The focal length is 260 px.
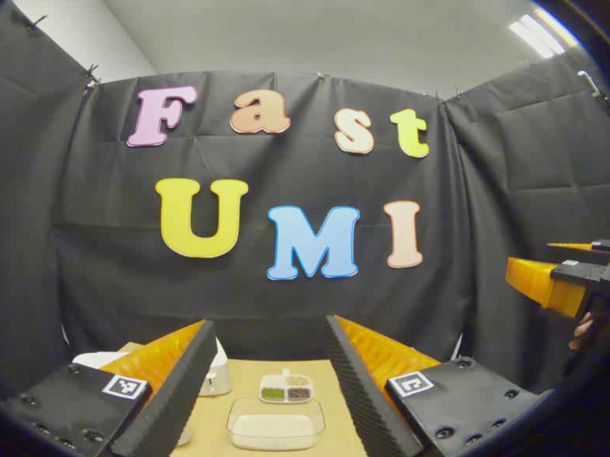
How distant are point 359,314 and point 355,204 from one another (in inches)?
20.22

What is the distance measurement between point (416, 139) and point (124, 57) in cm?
266.5

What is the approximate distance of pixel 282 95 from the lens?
3.142 feet

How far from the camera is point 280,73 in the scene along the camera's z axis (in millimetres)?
966

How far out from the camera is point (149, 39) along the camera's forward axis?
1532mm

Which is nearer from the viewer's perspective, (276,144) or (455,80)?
(276,144)

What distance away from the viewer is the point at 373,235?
99.6cm

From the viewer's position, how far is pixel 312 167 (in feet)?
3.16

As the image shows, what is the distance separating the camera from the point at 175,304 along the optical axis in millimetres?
848

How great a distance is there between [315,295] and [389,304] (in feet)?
0.97

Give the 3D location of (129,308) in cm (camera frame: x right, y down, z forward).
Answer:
(-70.3, 40.0, 79.6)

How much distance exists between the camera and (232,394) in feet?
1.98

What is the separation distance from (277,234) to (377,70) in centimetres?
260.7

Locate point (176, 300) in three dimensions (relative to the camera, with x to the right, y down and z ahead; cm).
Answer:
(-49.0, 33.6, 85.0)

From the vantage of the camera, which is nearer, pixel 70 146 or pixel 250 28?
pixel 70 146

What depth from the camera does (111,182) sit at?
79.5 cm

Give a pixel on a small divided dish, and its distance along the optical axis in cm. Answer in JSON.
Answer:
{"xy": [285, 388], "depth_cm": 65.6}

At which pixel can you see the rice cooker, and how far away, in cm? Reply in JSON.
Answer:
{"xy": [218, 374], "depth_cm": 56.9}

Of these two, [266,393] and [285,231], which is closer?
[266,393]
